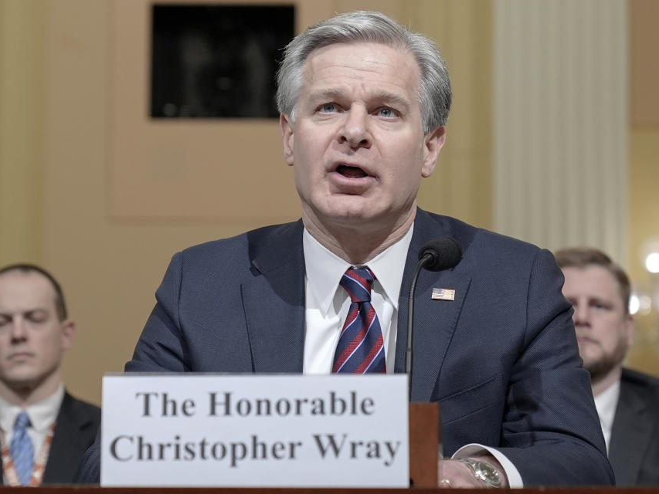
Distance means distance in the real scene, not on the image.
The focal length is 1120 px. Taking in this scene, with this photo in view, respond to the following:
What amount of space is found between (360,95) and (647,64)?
16.0ft

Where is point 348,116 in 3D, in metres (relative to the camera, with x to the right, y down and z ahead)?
(0.04, -0.27, 2.32)

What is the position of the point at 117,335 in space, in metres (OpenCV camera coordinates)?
(-1.21, 0.51, 6.39)

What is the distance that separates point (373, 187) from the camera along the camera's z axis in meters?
2.31

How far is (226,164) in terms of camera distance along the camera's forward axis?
6604mm

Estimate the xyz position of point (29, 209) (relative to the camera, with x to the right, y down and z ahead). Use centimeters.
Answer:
(-175, -22, 650)

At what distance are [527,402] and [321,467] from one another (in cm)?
80

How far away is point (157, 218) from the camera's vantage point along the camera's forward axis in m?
6.54

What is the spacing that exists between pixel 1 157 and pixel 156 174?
91 cm

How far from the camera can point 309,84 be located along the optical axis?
94.3 inches

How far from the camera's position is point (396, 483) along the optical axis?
1.49 m

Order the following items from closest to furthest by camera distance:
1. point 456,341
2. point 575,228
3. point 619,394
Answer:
point 456,341 < point 619,394 < point 575,228

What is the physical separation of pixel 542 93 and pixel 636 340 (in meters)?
1.51

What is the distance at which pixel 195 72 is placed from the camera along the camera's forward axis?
6.73 metres

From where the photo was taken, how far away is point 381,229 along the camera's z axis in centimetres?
241

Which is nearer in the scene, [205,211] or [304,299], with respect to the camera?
[304,299]

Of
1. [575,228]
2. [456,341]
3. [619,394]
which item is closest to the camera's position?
[456,341]

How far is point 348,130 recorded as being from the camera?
2264mm

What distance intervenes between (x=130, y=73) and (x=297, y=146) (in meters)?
4.37

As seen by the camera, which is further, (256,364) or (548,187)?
(548,187)

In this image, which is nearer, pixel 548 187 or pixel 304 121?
pixel 304 121

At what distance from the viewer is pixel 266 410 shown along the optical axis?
1520mm

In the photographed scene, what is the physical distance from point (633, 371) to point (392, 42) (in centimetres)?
232
